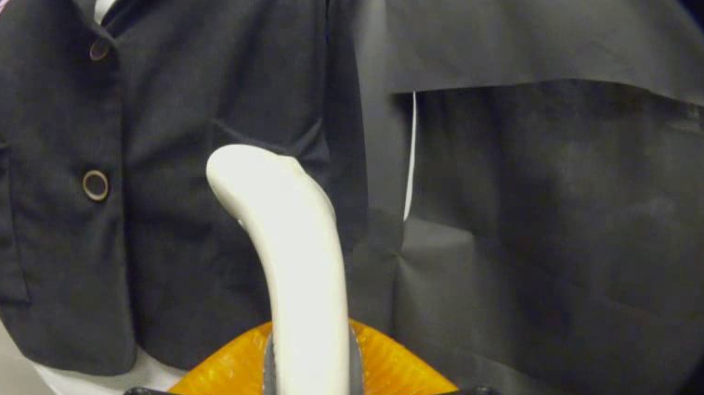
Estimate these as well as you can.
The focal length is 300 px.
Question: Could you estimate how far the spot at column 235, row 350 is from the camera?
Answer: About 10.1 cm from the camera.

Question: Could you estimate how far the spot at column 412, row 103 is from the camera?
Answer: About 80.1 cm from the camera.

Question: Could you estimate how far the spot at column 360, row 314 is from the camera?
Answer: About 81.4 cm from the camera.

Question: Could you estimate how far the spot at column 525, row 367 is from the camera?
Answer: About 55.2 cm from the camera.

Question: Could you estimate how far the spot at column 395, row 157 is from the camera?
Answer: About 81.0 cm from the camera.

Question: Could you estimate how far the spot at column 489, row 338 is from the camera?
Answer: About 64.6 cm from the camera.

